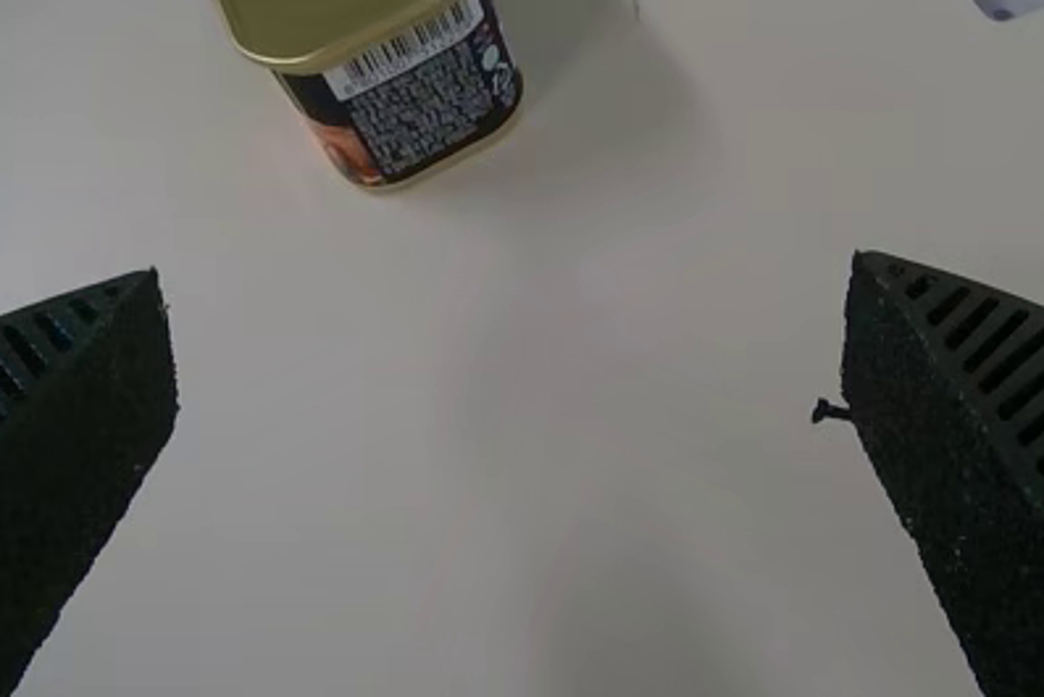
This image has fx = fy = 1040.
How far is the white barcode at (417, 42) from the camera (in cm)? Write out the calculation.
Real span ≈ 3.6 cm
Opposite edges: (336, 91), (480, 5)
Span in pixels = √((480 − 336)² + (91 − 5)²) = 168 px
Distance from the camera = focal length × real span ÷ span in pixels = 1040 × 3.6 ÷ 168 = 22.3 cm
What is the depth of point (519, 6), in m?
0.272
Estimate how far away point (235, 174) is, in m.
0.263
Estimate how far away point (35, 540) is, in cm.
9.2
